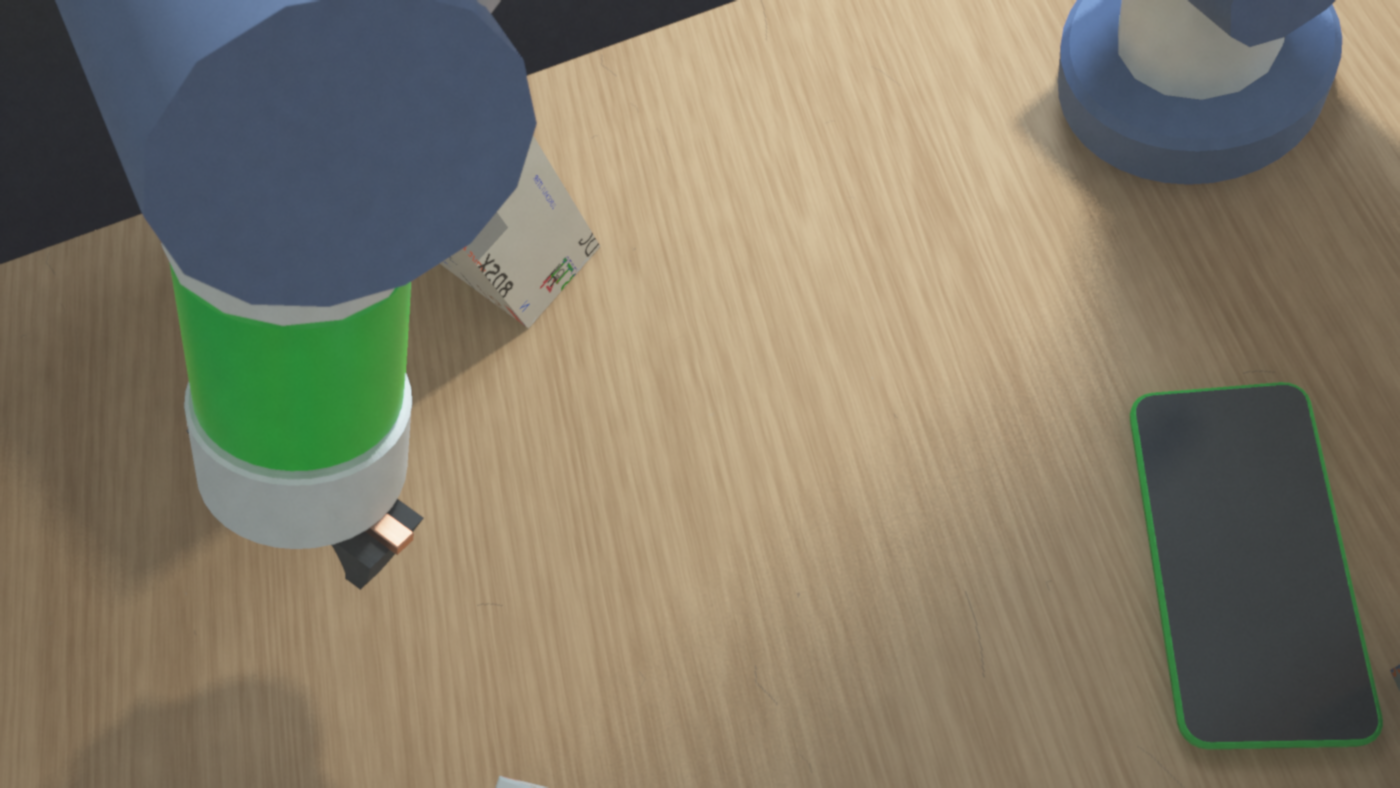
estimated depth of the phone at column 1251, row 571:
462 mm
distance the phone at column 1251, row 571 to the spot at column 491, row 225:
362 mm
depth to the spot at column 491, row 225:
532 mm
